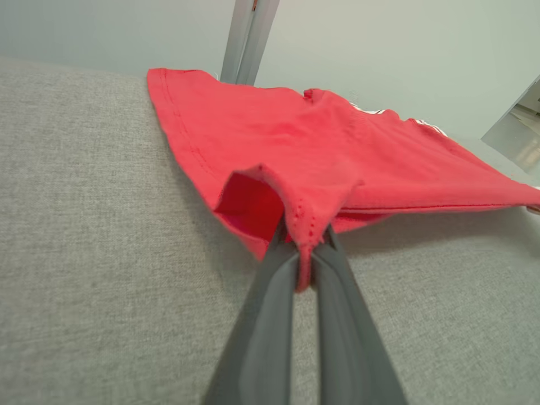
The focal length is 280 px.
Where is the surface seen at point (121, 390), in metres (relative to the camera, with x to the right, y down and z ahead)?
(-0.052, 0.066, 0.101)

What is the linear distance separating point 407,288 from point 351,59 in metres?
0.603

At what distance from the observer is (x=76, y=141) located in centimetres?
17.2

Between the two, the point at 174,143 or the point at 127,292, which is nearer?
the point at 127,292

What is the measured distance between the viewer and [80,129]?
0.182m

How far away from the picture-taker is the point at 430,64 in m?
0.676

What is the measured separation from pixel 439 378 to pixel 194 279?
13.7 centimetres

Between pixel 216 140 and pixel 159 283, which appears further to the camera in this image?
pixel 216 140

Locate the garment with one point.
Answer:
(329, 152)

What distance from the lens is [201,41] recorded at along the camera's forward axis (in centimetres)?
51.2

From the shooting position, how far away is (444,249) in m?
0.208

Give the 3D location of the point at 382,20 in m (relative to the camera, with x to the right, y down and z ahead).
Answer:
(0.245, -0.401, 0.562)

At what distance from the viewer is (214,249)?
0.487 ft

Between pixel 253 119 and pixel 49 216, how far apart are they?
0.486ft

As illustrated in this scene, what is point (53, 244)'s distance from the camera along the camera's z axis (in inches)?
4.99

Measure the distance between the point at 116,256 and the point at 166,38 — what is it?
0.496 meters

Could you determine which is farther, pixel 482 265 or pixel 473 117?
pixel 473 117

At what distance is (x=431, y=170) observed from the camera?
0.231 m
